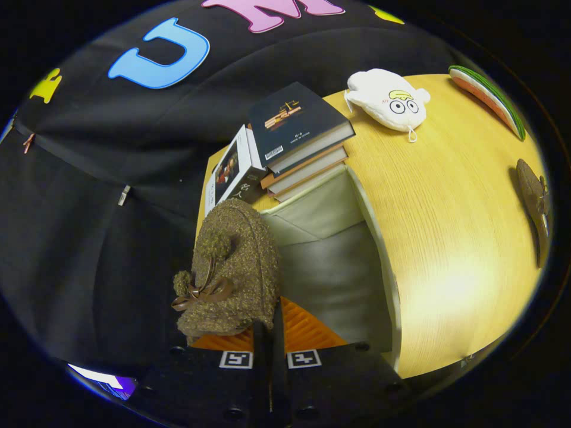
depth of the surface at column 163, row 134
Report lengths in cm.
59.2 centimetres

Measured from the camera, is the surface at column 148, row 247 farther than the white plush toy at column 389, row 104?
yes

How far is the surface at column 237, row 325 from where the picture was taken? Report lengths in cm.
9.1 centimetres

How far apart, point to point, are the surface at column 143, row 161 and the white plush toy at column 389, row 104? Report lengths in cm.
91.3 centimetres

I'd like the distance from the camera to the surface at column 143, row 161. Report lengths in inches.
26.3 inches

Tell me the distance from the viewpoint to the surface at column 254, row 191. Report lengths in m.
0.390 metres

